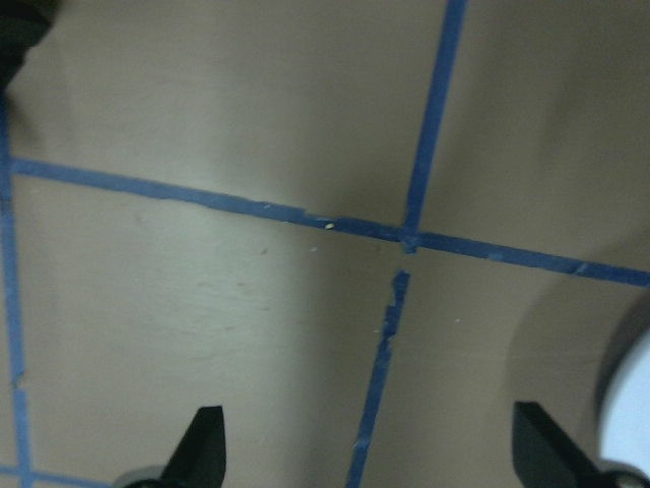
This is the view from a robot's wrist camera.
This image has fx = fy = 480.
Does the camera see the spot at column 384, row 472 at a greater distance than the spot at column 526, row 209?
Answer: Yep
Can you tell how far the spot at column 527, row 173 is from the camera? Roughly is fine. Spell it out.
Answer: Twenty-seven centimetres
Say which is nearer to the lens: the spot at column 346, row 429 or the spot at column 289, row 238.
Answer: The spot at column 289, row 238
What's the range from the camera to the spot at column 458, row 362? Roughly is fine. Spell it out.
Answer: Thirty-two centimetres
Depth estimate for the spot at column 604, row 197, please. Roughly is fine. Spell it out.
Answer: Twenty-eight centimetres
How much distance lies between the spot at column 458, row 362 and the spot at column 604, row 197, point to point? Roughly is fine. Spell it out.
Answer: Fourteen centimetres
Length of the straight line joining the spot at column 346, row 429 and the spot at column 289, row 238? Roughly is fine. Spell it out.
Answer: Fifteen centimetres
